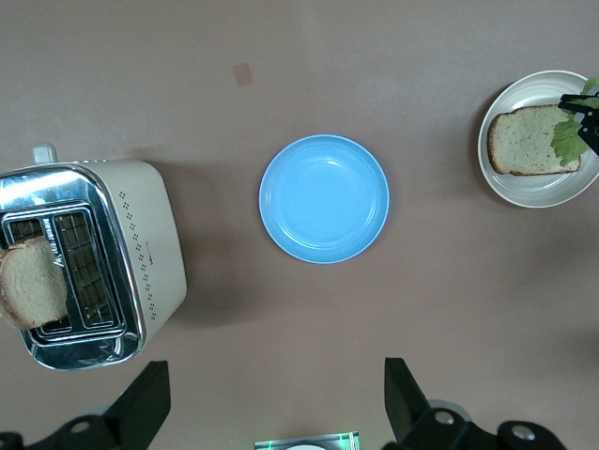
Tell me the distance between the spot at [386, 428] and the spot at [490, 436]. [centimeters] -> 65.5 cm.
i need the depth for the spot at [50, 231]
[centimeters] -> 41.2 cm.
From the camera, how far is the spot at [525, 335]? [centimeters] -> 62.1 cm.
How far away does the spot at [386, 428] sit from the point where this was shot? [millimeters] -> 664 mm.
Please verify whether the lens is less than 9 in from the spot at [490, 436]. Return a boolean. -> True
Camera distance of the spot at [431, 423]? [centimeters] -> 10.1 cm.
